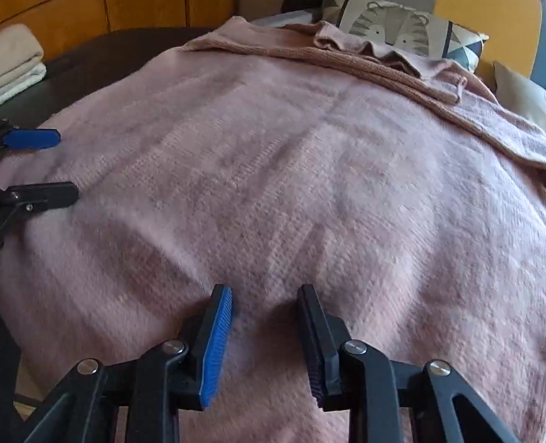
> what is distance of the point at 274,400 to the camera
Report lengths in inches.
3.7
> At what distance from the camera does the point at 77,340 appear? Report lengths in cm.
10.1
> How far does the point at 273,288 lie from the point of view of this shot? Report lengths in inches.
4.9
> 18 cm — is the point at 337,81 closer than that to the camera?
no
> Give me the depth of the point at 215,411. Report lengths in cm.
9.2
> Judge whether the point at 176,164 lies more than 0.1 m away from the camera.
yes
